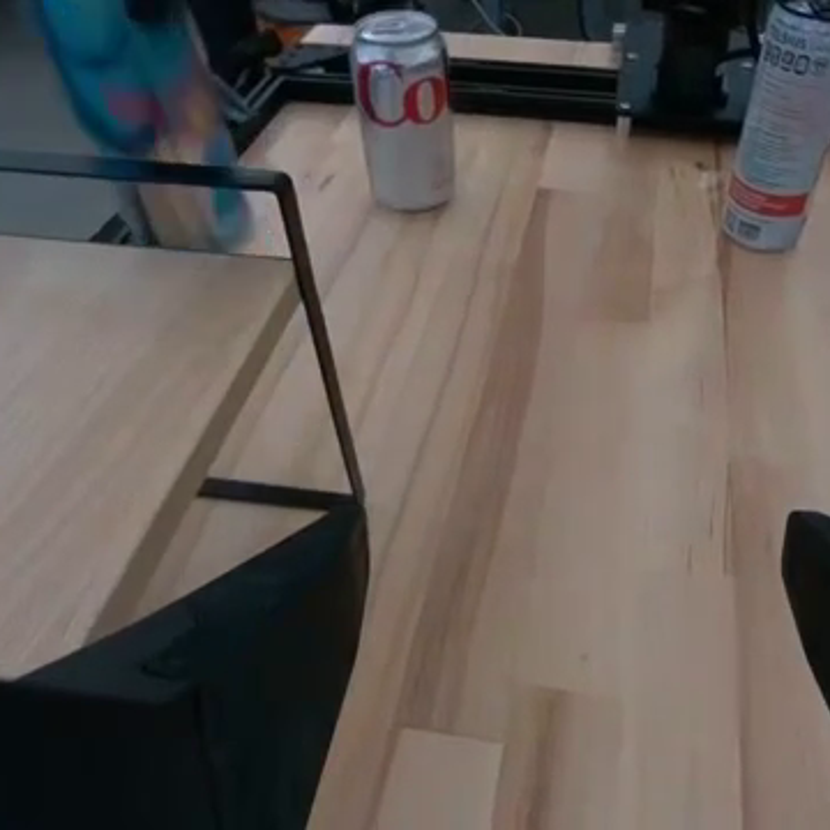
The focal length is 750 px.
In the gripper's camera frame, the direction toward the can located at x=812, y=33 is up.
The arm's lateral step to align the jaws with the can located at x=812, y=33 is 0.149 meters to the right.
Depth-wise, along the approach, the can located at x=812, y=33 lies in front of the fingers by 0.373 meters.
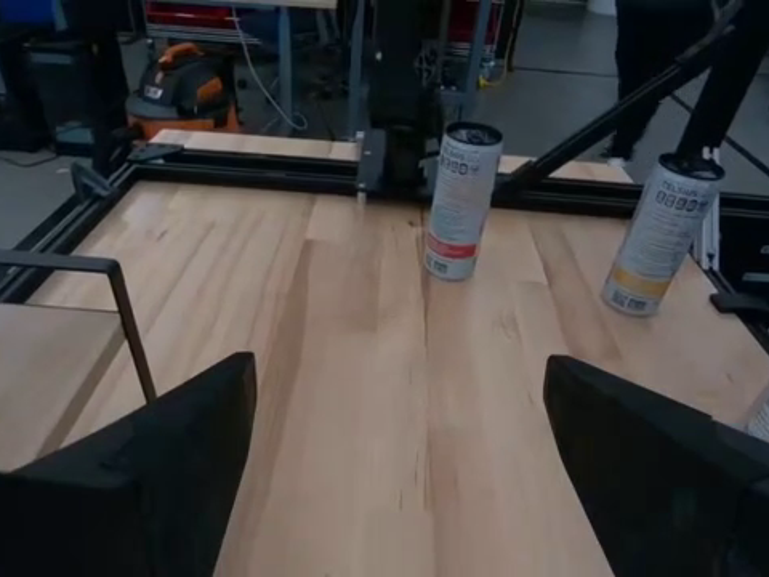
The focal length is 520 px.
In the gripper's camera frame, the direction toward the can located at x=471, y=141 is up.
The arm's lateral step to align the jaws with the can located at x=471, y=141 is 0.085 meters to the right.
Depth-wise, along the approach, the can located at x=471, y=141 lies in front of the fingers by 0.401 meters.
